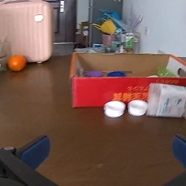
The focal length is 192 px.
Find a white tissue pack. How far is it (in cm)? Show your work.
Position in the image: (167, 101)
Opposite edges: (167, 117), (169, 84)
Span in pixels = √((169 - 167)² + (117 - 84)²) = 33 px
Physical span ≈ 6.8 cm
Distance from the camera = focal length × physical span / span in pixels = 192 × 6.8 / 33 = 39.6 cm
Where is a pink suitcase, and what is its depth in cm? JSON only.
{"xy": [18, 31], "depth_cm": 61.2}
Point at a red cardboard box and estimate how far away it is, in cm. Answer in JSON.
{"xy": [102, 88], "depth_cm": 40.0}
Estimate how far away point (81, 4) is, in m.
4.436
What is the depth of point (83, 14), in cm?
454.6
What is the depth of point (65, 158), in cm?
27.2
